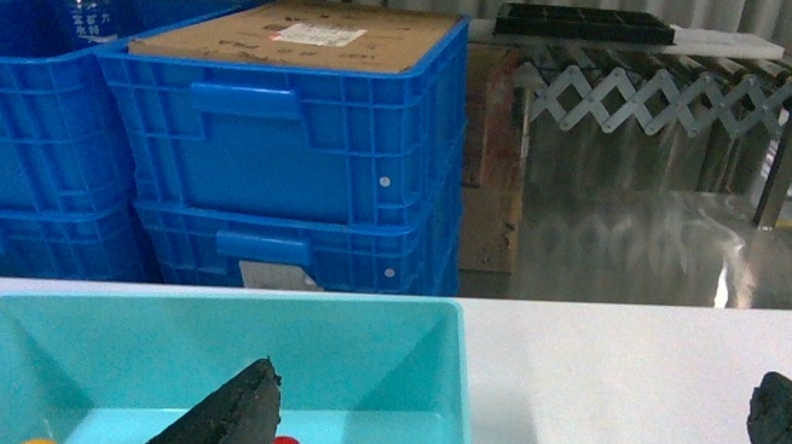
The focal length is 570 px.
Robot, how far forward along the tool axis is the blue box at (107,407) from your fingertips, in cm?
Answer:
22.9 cm
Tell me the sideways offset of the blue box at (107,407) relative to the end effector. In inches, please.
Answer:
Left: 10.8 in
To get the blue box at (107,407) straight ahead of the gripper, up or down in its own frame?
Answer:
Down
